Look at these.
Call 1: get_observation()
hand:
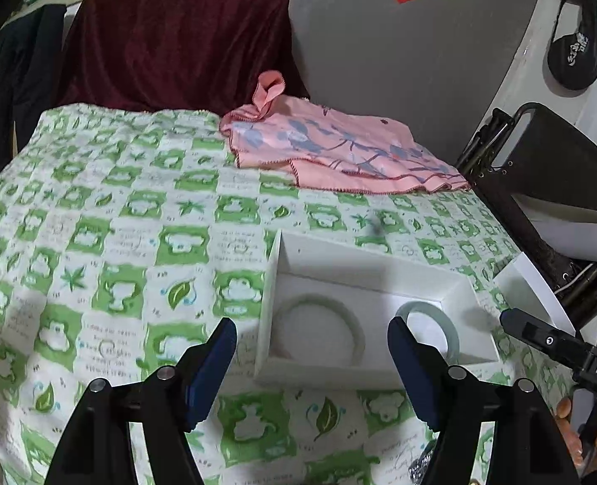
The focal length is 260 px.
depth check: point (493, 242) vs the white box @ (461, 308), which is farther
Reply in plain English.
Of the two, point (493, 242) and the white box @ (461, 308), the farther is point (493, 242).
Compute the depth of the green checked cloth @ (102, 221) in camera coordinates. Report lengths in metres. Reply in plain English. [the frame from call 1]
The green checked cloth @ (102, 221) sits 0.187 meters from the camera.
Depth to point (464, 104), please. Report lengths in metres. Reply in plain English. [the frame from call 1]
Point (464, 104) sits 0.650 meters from the camera.
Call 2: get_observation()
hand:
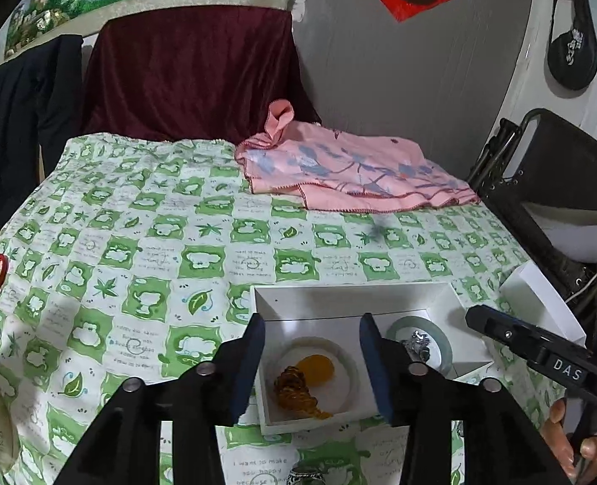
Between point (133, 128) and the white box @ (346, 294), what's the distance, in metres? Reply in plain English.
Going straight from point (133, 128) to the white box @ (346, 294) covers 0.518 meters.
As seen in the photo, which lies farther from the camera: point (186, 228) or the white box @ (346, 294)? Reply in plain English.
Between the white box @ (346, 294) and point (186, 228), the one that lies farther from the camera is point (186, 228).
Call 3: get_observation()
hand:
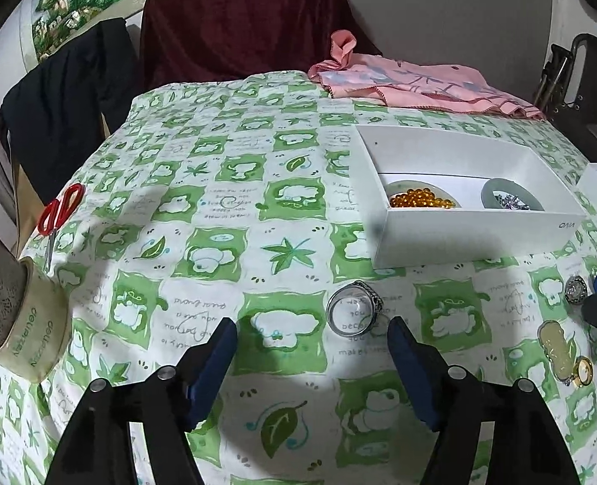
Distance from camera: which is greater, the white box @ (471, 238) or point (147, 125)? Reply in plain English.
Between the white box @ (471, 238) and point (147, 125), the greater distance from the camera belongs to point (147, 125).
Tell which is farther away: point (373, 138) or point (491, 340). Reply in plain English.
Out of point (373, 138) and point (491, 340), the one further from the camera is point (373, 138).
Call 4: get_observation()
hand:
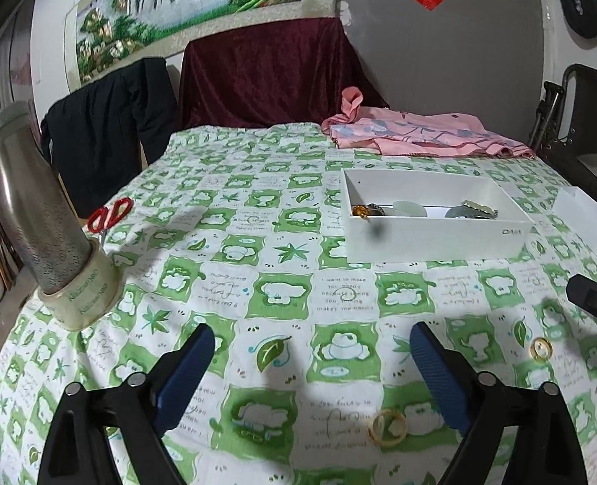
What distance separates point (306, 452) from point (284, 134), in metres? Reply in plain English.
The estimated distance from point (284, 134) to point (306, 452) is 0.535 meters.
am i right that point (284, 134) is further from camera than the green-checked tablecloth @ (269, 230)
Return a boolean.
True
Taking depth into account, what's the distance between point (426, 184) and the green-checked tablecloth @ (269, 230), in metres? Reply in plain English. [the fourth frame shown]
The distance of point (426, 184) from the green-checked tablecloth @ (269, 230) is about 0.177 meters.
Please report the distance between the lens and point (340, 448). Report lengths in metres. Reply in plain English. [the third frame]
The image puts point (340, 448) at a depth of 0.082 meters.
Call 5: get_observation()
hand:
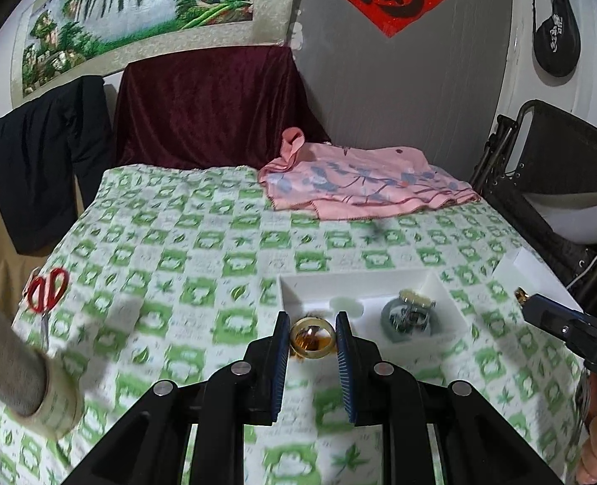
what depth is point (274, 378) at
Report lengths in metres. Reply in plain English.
The distance between the lens and point (274, 378) is 0.075 meters.
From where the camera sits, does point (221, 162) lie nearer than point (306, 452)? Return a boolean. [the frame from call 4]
False
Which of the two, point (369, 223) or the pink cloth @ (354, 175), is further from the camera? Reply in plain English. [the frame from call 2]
Checking point (369, 223) against the pink cloth @ (354, 175), the farther from the camera turns out to be the pink cloth @ (354, 175).
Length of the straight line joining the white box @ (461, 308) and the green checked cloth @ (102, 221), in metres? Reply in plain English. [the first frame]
In the real scene, the white box @ (461, 308) and the green checked cloth @ (102, 221) are separated by 0.340 meters, point to point.
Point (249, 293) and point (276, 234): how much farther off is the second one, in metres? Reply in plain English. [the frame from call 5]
The front-to-back separation from point (249, 293) back to point (276, 234) is 0.092 meters.
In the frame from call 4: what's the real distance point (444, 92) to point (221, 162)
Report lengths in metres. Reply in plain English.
From point (444, 92) to point (221, 162) it is 0.731 meters.
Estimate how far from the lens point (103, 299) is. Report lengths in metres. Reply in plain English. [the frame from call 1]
Along the camera's viewing axis, point (103, 299) is 0.142 meters out.
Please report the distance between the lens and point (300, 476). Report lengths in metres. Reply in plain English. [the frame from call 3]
Looking through the camera, point (300, 476) is about 0.075 meters away.
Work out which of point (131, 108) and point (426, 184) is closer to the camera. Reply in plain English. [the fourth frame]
Between point (131, 108) and point (426, 184), the one that comes first in depth is point (426, 184).
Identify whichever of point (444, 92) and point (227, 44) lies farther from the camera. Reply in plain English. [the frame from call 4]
Of point (444, 92) and point (227, 44), the more remote from the camera is point (444, 92).
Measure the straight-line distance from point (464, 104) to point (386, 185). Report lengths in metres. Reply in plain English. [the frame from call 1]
Straight-line distance, point (464, 104) to point (386, 185): 0.645 meters.
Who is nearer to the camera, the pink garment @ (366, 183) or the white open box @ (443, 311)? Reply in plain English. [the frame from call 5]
For the pink garment @ (366, 183) versus the white open box @ (443, 311), closer to the camera is the white open box.
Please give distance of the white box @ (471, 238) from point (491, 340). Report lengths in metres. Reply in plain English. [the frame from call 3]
Between the white box @ (471, 238) and point (491, 340), the distance is 0.059 meters.
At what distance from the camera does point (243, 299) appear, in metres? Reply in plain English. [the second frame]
Point (243, 299) appears at a camera distance of 0.214 meters.
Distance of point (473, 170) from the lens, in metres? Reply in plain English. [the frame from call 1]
Along the camera's viewing axis, point (473, 170) is 0.656 meters out.
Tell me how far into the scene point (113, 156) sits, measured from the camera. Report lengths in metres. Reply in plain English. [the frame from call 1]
The range from the camera to point (113, 156) is 0.257 meters.
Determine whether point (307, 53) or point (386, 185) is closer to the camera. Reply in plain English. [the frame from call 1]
Between point (307, 53) and point (386, 185), the one that comes first in depth is point (386, 185).
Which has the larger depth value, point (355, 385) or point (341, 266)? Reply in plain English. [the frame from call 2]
Comparing how far point (355, 385) and point (341, 266) are from the camera, the farther is point (341, 266).
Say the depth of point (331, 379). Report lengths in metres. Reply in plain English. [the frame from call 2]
Point (331, 379) sits 0.171 meters from the camera.
